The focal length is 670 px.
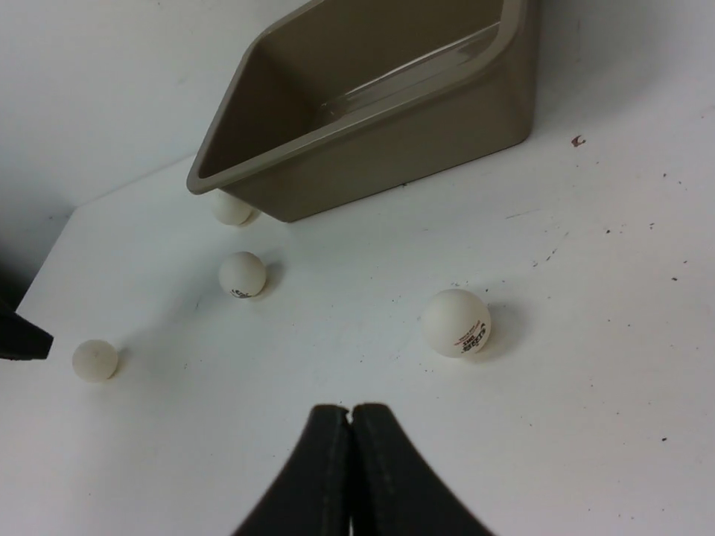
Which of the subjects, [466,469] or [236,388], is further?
[236,388]

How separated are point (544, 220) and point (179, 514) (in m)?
0.326

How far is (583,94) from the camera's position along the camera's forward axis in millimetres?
493

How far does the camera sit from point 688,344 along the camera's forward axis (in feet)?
1.112

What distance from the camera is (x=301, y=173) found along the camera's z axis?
1.781 ft

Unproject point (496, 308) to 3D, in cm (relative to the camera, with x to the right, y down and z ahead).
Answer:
(8.6, 2.5, 42.2)

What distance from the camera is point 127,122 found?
0.849 m

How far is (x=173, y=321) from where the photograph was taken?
64.6 cm

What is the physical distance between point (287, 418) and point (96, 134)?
0.573 m

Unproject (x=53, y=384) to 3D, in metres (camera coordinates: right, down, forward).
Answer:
(-0.326, 0.125, 0.714)

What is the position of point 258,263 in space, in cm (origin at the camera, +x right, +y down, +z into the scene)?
(-8.5, -0.4, 58.1)

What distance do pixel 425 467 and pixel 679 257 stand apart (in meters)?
0.325

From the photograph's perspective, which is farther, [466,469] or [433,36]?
[433,36]

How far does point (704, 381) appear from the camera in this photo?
0.324 metres

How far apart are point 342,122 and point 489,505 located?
27.4 centimetres

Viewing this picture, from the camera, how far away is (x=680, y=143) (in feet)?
1.361

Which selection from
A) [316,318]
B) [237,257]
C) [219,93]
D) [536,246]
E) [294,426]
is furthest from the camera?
[219,93]

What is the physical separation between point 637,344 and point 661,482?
73mm

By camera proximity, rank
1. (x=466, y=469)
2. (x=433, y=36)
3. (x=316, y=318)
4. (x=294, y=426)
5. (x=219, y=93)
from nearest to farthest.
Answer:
(x=466, y=469) → (x=294, y=426) → (x=316, y=318) → (x=433, y=36) → (x=219, y=93)

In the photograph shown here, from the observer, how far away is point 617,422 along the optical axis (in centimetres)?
33.6

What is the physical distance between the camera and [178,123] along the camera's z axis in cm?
83.5

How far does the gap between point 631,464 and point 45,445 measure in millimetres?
547
